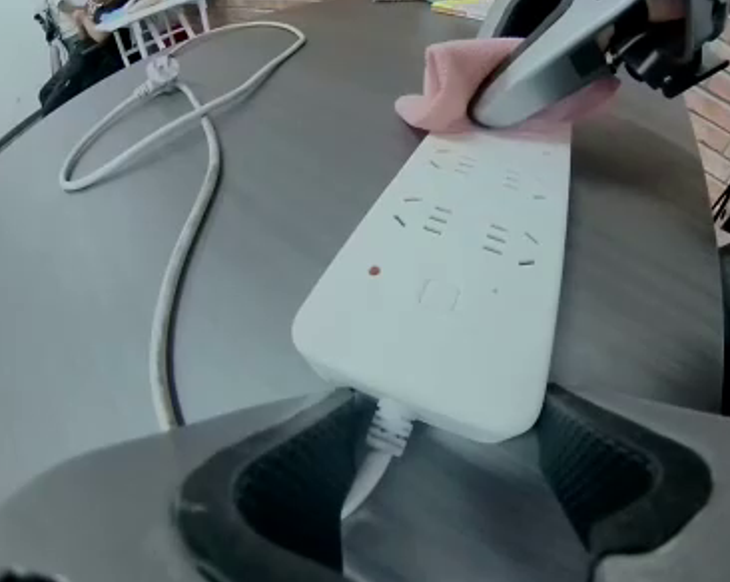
Compute the depth of the spot at pixel (689, 204) in camera coordinates.
Options: 2.9 in | 5.5 in

5.5 in

From the camera, how far is the spot at pixel (553, 272)?
Options: 2.6 in | 1.1 in | 1.7 in | 4.0 in

4.0 in

Camera distance of the spot at pixel (675, 353)?
Options: 3.9 in | 2.7 in

3.9 in

How far from the camera would you say the spot at pixel (354, 315) is?
Options: 6.5 in | 2.5 in | 1.6 in | 4.1 in

4.1 in

Quick one: the spot at pixel (593, 421) or the spot at pixel (276, 228), which is farther out from the camera?
Options: the spot at pixel (593, 421) | the spot at pixel (276, 228)

the spot at pixel (276, 228)

